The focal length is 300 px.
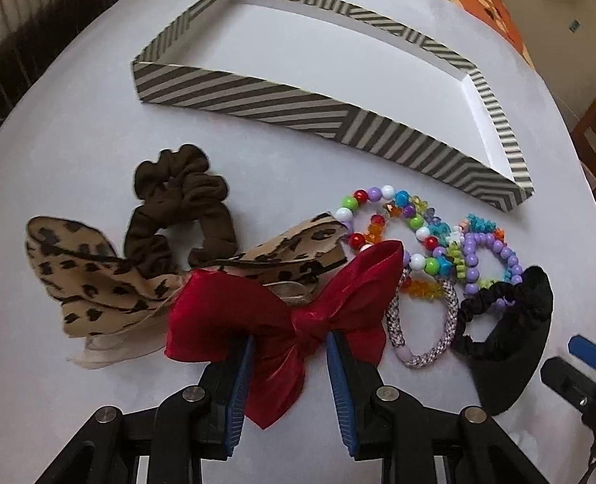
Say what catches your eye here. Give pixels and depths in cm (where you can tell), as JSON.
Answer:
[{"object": "striped box", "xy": [316, 102], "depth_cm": 16.9}, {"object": "woven bracelet", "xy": [424, 319]}, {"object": "red satin bow", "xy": [286, 315], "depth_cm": 11.9}, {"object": "black scrunchie", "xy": [498, 319]}, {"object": "leopard-print bow", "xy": [95, 276], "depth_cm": 9.5}, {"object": "brown scrunchie", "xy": [181, 223]}]

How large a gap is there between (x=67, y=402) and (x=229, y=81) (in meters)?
0.202

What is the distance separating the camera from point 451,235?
0.600ft

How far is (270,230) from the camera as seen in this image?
0.528 feet

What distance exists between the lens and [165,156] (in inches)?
5.64

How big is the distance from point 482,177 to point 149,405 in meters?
0.264

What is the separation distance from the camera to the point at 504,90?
0.362m

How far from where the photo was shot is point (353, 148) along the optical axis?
0.664 ft

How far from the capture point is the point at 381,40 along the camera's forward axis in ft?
0.989

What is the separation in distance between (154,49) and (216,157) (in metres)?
0.106

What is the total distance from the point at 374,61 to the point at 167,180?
0.849ft

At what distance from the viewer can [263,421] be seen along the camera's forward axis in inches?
4.63

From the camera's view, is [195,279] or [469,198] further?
[469,198]

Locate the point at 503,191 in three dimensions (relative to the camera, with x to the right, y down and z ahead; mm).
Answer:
(173, -45, 203)

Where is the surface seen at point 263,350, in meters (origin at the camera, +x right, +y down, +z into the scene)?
(-0.014, 0.046, 0.119)

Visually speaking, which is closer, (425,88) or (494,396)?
(494,396)

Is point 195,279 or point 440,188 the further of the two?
point 440,188

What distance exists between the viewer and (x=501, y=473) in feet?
0.141
